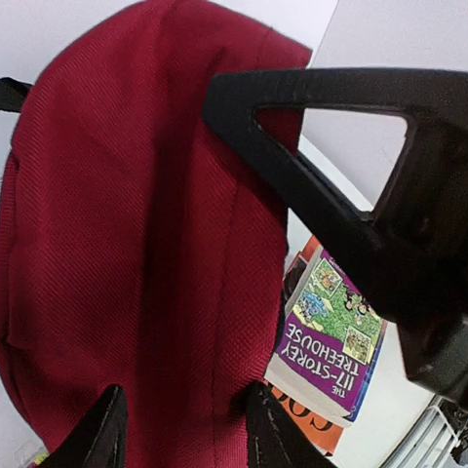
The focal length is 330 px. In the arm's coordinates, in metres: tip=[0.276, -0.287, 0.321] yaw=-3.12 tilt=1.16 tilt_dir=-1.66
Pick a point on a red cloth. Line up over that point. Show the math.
Red cloth: at (141, 239)
Going straight down, the gripper lands at: (191, 395)
Offset right in the picture ≈ -0.021 m
Offset up in the picture ≈ 0.045 m
Picture right, in the arm's axes = (cos(yaw), sin(yaw)) = (cos(-3.12), sin(-3.12)) = (-1.000, -0.022)
Picture up, in the arm's axes = (-sin(yaw), cos(yaw)) = (0.022, -1.000)
Move = offset right · picture right + offset up · picture up = -0.021 · (-1.000, -0.022) + 0.045 · (0.022, -1.000) = (0.022, -0.045) m
New position = tip + move = (0.276, -0.287) + (0.022, -0.045) = (0.298, -0.332) m
Length of the move = √(0.022² + (-0.045)²) = 0.050 m
Lined up before the move (within 0.02 m)? 0.050 ≥ 0.02, so no
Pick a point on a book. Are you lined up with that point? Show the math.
Book: at (323, 363)
Going straight down, the gripper lands at: (191, 395)
Offset right in the picture ≈ 0.195 m
Offset up in the picture ≈ 0.074 m
Picture right, in the arm's axes = (cos(yaw), sin(yaw)) = (cos(-3.12), sin(-3.12)) = (-1.000, -0.022)
Picture up, in the arm's axes = (-sin(yaw), cos(yaw)) = (0.022, -1.000)
Move = offset right · picture right + offset up · picture up = 0.195 · (-1.000, -0.022) + 0.074 · (0.022, -1.000) = (-0.193, -0.078) m
New position = tip + move = (0.276, -0.287) + (-0.193, -0.078) = (0.083, -0.365) m
Length of the move = √((-0.193)² + (-0.078)²) = 0.208 m
Lined up (within 0.02 m)? 0.208 ≥ 0.02, so no
